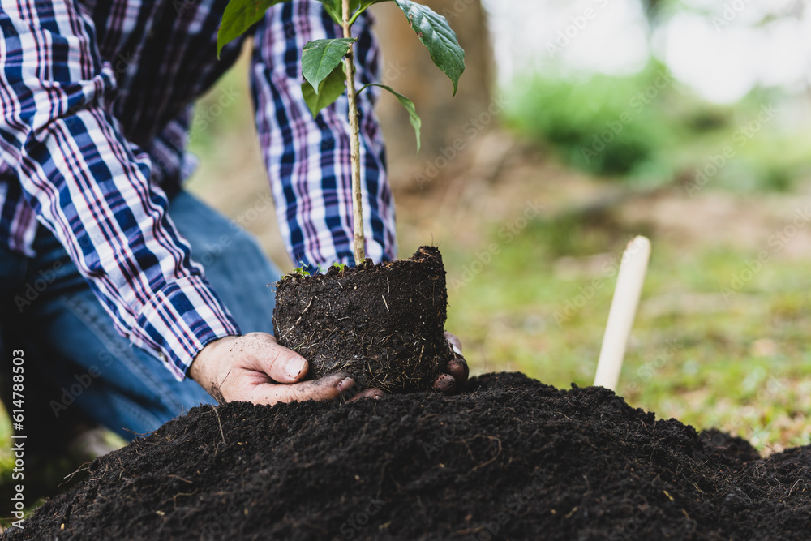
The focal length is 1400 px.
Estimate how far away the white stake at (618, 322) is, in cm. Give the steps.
Edges: (641, 235), (603, 386)
Physical size ≈ 15.1 cm
Apparent size = √((641 − 603)² + (386 − 235)²) = 156 px
Distance = focal length × physical size / apparent size = 1400 × 15.1 / 156 = 135.5 cm
